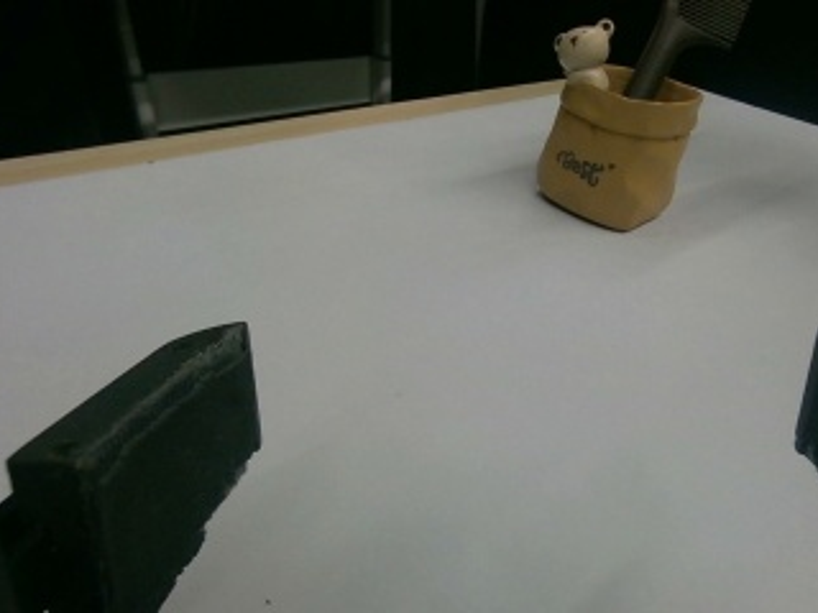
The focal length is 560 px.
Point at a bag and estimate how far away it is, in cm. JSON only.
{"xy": [619, 136], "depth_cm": 30.2}
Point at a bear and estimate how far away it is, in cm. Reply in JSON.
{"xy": [581, 44], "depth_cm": 30.0}
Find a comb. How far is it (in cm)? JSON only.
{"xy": [717, 26], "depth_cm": 30.4}
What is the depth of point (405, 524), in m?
0.165
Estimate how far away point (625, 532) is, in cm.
17.2
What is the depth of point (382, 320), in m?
0.242
